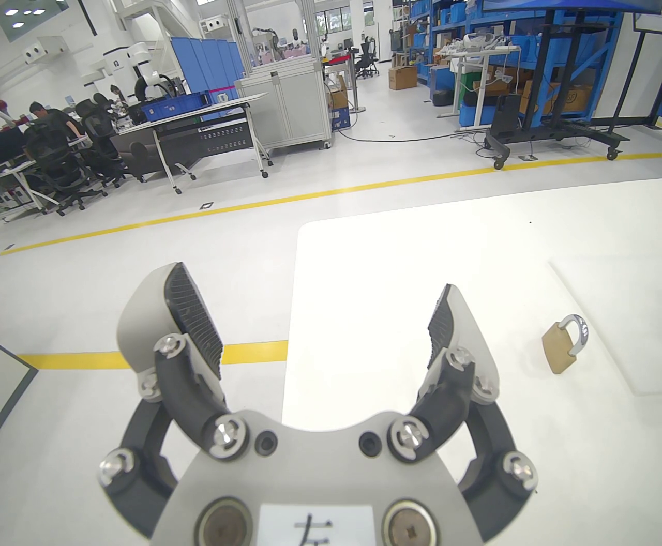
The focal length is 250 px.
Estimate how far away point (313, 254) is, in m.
0.43
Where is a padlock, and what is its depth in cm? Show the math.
Position in the image: (565, 345)
Opposite edges: (550, 327), (577, 354)
Size in pixels = √((577 - 550)² + (354 - 327)²) = 38 px
Physical size ≈ 3.8 cm
Depth = focal length · physical size / size in pixels = 250 · 3.8 / 38 = 25.0 cm
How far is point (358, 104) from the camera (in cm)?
442.1
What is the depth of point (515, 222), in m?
0.41
